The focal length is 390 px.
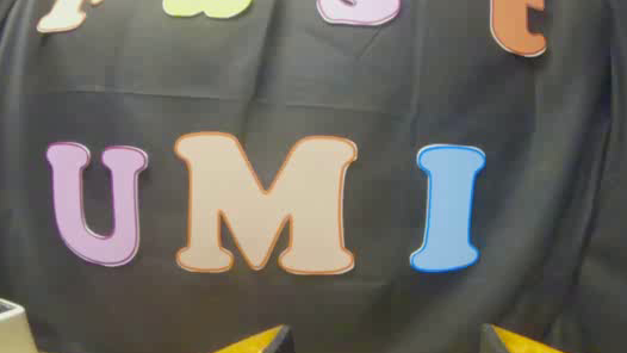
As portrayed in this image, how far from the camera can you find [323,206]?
781mm

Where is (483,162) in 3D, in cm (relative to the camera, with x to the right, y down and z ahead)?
(36.6, -3.3, 77.4)

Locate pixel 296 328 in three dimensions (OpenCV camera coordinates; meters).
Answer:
(-0.051, 0.373, 0.783)

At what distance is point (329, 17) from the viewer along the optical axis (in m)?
0.796

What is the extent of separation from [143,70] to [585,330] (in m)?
1.232

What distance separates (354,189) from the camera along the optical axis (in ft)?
2.588

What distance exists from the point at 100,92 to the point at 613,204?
1.219 metres

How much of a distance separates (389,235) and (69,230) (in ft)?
2.476

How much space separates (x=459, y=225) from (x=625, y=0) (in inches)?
31.48

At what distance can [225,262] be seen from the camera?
768 millimetres

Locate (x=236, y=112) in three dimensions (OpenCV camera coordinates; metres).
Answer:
(-0.163, -0.147, 0.782)

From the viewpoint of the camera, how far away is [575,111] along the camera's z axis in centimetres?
71.6

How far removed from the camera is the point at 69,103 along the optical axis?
794 mm

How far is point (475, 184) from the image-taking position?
30.54 inches

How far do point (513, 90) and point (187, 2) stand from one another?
80.7 centimetres

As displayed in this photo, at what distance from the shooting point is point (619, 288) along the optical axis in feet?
1.968

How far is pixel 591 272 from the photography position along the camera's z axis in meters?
0.692

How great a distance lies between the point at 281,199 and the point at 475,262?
452 mm
